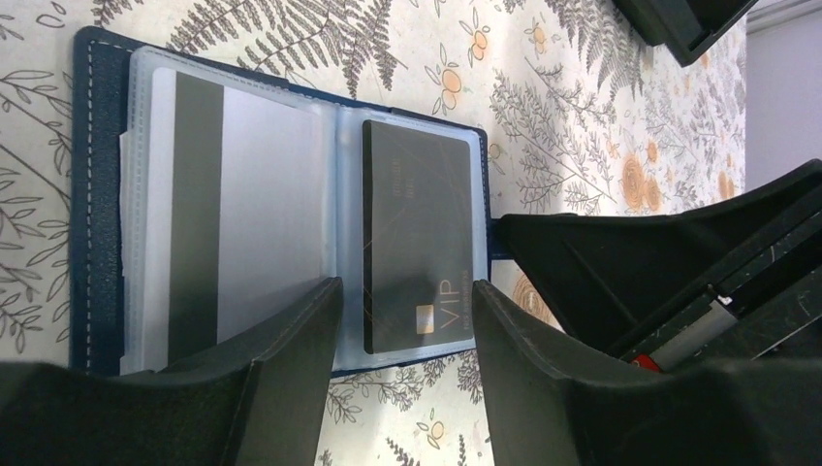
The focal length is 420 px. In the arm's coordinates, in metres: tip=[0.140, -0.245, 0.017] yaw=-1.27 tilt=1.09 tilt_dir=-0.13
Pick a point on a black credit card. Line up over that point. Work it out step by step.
Black credit card: at (418, 245)
Going straight down, the gripper lands at: (394, 288)
Offset right in the picture ≈ 0.013 m
Offset up in the picture ≈ 0.017 m
Picture right, in the arm's axes = (cos(yaw), sin(yaw)) = (cos(-1.27), sin(-1.27)) = (0.296, -0.955)
Picture up, in the arm's axes = (-sin(yaw), cos(yaw)) = (0.955, 0.296)
Move = offset right · picture right + offset up · picture up = 0.013 · (0.296, -0.955) + 0.017 · (0.955, 0.296) = (0.020, -0.007) m
Target = tip + move = (0.140, -0.245) + (0.020, -0.007) = (0.160, -0.252) m
Length of the move = √(0.020² + (-0.007)²) = 0.021 m
Lined up before moving (within 0.02 m)? 0.021 ≥ 0.02, so no
